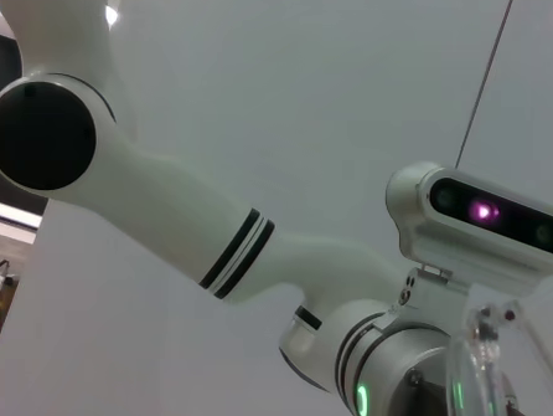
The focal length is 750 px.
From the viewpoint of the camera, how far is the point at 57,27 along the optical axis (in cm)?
43.1

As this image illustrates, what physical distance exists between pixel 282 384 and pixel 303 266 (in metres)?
0.308

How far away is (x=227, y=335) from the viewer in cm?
75.0

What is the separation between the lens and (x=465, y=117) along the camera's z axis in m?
0.745

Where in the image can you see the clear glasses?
(480, 404)

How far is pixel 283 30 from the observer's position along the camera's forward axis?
2.539 feet

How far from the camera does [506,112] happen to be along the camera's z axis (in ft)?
2.419

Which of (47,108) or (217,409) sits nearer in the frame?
(47,108)

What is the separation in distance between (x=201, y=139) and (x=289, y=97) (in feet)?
0.327

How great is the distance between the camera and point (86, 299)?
30.24 inches

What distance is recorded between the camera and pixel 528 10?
2.450 ft

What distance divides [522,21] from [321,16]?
0.205 m

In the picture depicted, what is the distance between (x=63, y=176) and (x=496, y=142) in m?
0.460

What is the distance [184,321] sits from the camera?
756 mm

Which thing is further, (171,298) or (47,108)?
(171,298)

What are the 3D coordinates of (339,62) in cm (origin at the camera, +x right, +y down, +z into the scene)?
(6.4, -14.9, 76.5)

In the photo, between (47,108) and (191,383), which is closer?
(47,108)

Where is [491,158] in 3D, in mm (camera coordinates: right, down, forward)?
(214, -49, 734)
